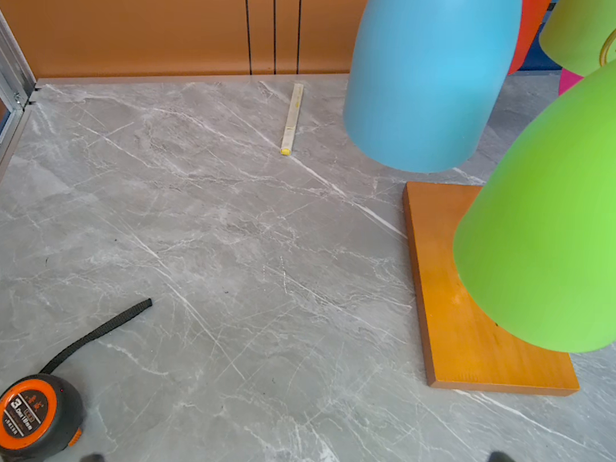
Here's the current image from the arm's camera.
camera-to-point at (47,23) distance (centimeters)	53
depth separation the point at (426,335) to the point at (121,151) (centimeters)	14
the point at (299,163) z distance from camera (centimeters)	48
the point at (146,117) camera depth (centimeters)	51
depth reading for the point at (37,106) (centimeters)	51
range to the point at (49,43) (centimeters)	55
